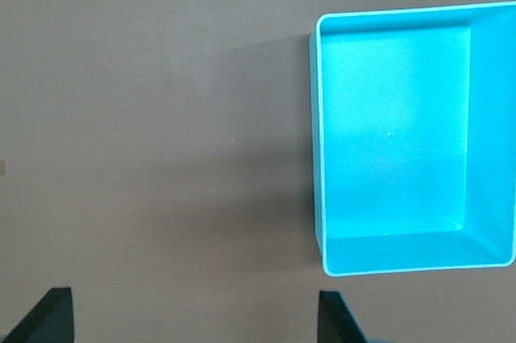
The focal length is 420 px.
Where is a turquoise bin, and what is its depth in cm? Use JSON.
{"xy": [417, 88], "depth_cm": 56.6}
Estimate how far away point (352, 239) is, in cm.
59.7
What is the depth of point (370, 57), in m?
0.56
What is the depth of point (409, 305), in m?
0.62
